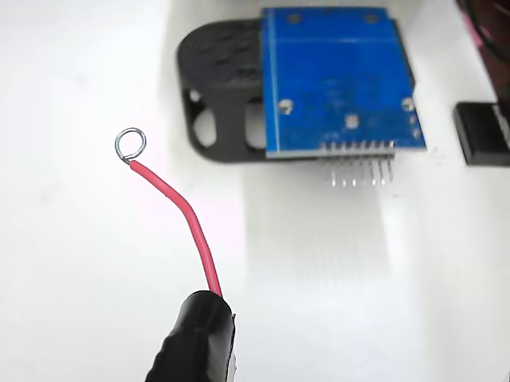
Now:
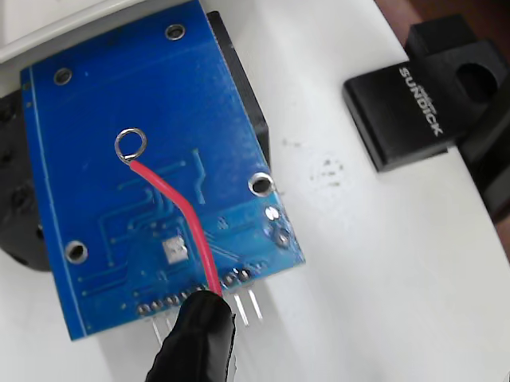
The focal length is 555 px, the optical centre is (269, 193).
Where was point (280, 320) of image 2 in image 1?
[384, 232]
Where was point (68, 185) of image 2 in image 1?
[288, 73]
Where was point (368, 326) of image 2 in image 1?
[443, 254]
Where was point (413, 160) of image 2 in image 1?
[491, 162]
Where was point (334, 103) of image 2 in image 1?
[446, 117]
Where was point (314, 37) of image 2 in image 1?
[440, 76]
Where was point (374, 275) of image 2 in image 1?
[453, 224]
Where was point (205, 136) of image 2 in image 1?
[380, 74]
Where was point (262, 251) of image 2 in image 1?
[402, 136]
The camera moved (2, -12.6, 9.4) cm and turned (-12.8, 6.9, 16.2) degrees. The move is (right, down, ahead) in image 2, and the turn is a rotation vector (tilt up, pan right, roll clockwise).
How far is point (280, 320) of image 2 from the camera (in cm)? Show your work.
Match in image 1: (384, 232)
Lens distortion: small
With the camera's turn undone = (384, 232) rotated by (12.8, -6.9, -16.2) degrees = (306, 85)
Disparity in y = 85 − 320 = -235 px
Pixels from centre = 85 − 193 = -108 px
Depth = (focal length × move down − pixels from centre × move ahead) ÷ disparity = (555 × (-12.6) − (-108) × 9.4) ÷ (-235) = (-6993 − (-1015.2)) ÷ (-235) = -5977.8 ÷ (-235) = 25.4 cm
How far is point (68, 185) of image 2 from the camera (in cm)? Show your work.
Match in image 1: (288, 73)
Lens distortion: too large to triangulate
Depth by eye ≈ 18.8 cm
